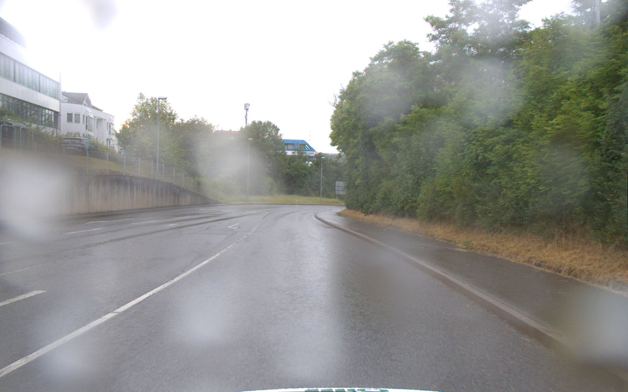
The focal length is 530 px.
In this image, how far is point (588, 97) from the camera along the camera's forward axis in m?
11.0

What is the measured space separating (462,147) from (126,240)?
11.7m

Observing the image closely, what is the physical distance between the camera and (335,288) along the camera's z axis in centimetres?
867

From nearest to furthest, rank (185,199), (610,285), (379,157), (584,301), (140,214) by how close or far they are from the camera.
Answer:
(584,301), (610,285), (140,214), (379,157), (185,199)

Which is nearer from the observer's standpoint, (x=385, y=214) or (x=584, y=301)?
(x=584, y=301)

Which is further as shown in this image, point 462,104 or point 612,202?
point 462,104

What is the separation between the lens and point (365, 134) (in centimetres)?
3598

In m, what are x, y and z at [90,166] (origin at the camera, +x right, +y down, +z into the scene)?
(-12.48, -1.35, 28.83)

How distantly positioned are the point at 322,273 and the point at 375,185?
23500 mm

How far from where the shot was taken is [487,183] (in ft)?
51.6

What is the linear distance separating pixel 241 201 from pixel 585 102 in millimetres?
56992

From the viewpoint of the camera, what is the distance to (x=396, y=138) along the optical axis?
2754cm

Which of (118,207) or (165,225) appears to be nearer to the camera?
(165,225)

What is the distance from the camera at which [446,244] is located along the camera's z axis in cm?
1570

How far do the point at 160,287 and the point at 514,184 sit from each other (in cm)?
985

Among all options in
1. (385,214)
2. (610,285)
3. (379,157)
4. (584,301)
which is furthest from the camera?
(379,157)

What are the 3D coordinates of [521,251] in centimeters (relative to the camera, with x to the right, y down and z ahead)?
(468, 130, 1223)

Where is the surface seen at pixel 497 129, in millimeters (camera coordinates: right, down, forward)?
(5453, -1829, 16095)

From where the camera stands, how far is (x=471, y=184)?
16932 millimetres

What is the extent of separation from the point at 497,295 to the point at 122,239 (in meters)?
12.8

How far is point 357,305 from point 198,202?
44.4 m

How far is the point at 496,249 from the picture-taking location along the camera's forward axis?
13.6m

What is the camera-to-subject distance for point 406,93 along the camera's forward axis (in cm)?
3084
